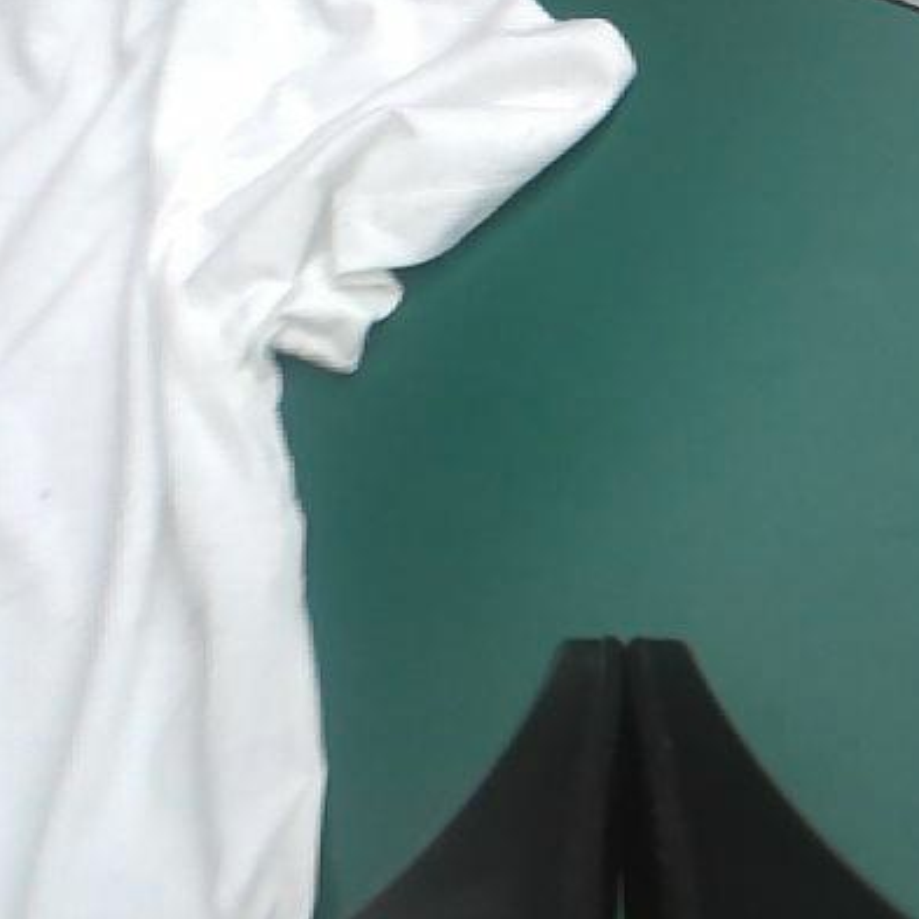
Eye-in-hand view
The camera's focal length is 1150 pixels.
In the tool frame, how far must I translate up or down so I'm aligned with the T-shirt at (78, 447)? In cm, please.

down 6.3 centimetres

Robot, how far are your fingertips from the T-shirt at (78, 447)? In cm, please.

~29.2 centimetres

